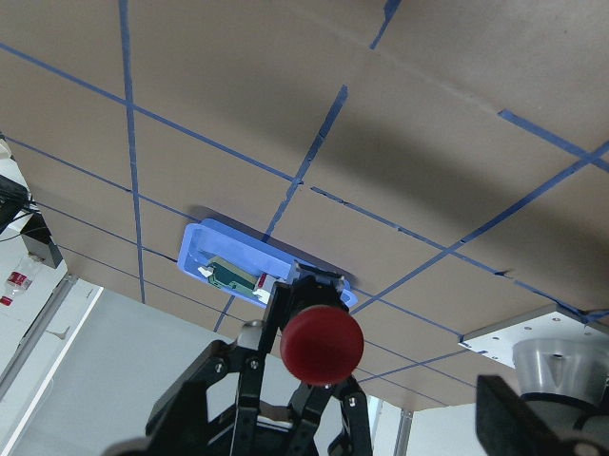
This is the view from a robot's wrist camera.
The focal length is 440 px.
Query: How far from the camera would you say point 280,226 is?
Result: Close to 720 millimeters.
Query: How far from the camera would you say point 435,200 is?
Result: Close to 550 millimeters.
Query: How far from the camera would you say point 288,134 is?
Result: Close to 529 millimeters.
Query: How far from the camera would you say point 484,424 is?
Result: Close to 140 millimeters.
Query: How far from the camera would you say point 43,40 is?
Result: Close to 519 millimeters.
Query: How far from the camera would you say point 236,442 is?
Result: Close to 252 millimeters.
